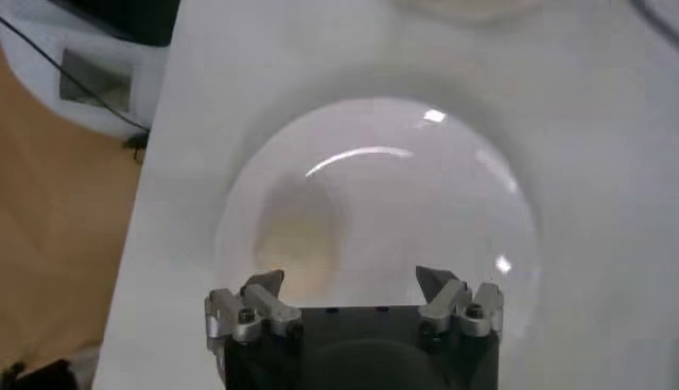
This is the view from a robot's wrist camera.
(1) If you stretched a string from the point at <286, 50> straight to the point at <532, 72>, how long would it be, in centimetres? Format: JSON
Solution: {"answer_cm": 26}
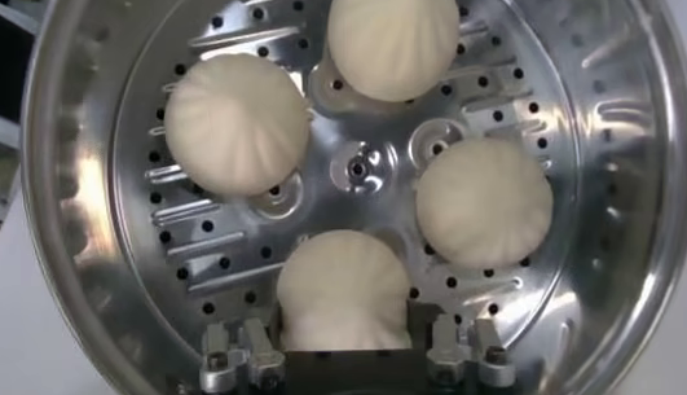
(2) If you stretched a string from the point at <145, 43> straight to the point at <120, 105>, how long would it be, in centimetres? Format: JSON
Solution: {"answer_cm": 4}
